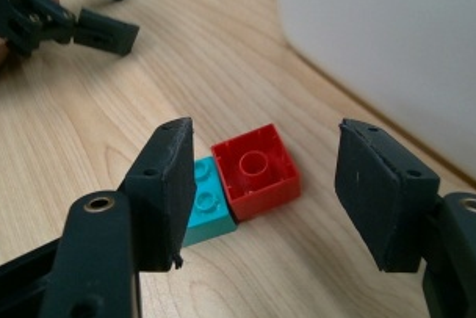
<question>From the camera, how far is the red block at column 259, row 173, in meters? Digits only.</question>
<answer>0.146</answer>
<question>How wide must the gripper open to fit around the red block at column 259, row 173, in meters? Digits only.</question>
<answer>0.031</answer>
